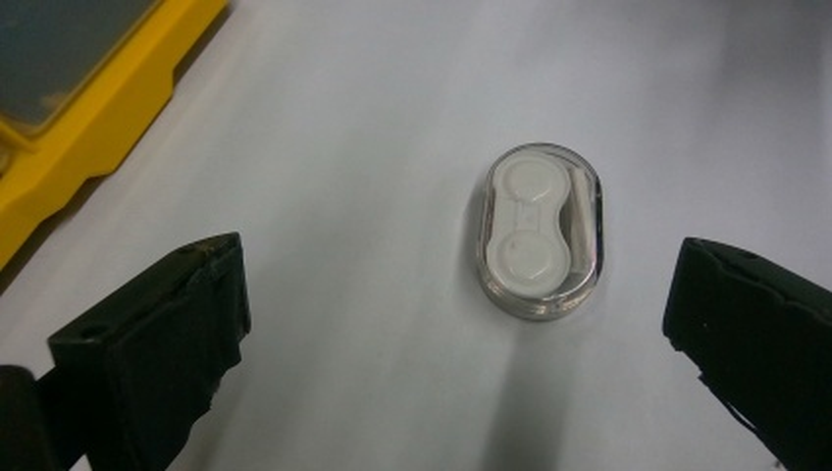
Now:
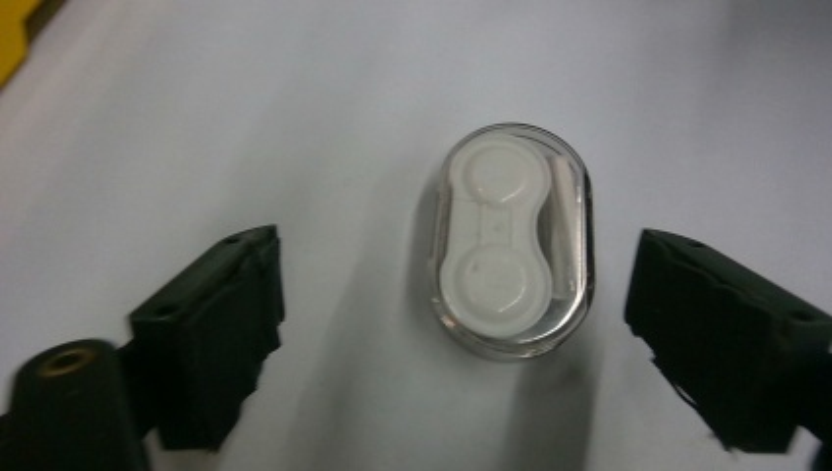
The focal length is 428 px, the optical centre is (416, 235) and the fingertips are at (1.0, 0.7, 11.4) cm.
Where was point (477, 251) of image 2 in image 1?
[514, 234]
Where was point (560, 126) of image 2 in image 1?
[578, 145]
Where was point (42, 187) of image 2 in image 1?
[183, 192]
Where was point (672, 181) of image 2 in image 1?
[672, 188]
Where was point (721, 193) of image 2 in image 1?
[714, 198]
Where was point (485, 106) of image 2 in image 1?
[520, 131]
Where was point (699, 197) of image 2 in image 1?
[696, 200]
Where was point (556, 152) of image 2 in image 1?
[574, 164]
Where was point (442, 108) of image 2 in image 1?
[485, 133]
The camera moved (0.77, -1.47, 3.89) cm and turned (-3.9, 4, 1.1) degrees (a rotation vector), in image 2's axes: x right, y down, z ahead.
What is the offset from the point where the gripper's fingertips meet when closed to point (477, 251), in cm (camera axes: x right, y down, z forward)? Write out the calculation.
In image 1: (514, 234)
Lens distortion: small
Corrected for the turn = (514, 234) rotated by (3.9, -4, -1.1) degrees = (483, 203)
Shift in y = 203 - 251 = -48 px
Pixels from centre = 203 - 235 = -32 px
Depth = (focal length × move down - pixels from centre × move ahead) / shift = (428 × (-1.47) - (-32) × 3.89) / (-48) = (-629.16 - (-124.48)) / (-48) = -504.68 / (-48) = 10.5 cm
Right of the camera = (x - centre x) × depth / focal length = (477 - 416) × 10.5 / 428 = 1.5 cm
Down from the camera = (y - centre y) × depth / focal length = (251 - 235) × 10.5 / 428 = 0.4 cm
From the fingertips = (right, down, depth) - fingertips = (1.5, 0.4, 10.5) - (1.0, 0.7, 11.4) = (0.5, -0.3, -0.9) cm
Between the fingers? yes
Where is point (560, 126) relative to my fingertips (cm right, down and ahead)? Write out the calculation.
In image 1: (578, 145)
Lens distortion: small, but there's too little parallax to triangulate reliably
Depth ≈ 14.2 cm
Right of the camera = (x - centre x) × depth / focal length = (560 - 416) × 14.2 / 428 = 4.8 cm
Down from the camera = (y - centre y) × depth / focal length = (126 - 235) × 14.2 / 428 = -3.6 cm
From the fingertips = (right, down, depth) - fingertips = (4.8, -3.6, 14.2) - (1.0, 0.7, 11.4) = (3.8, -4.3, 2.8) cm
Between the fingers? no
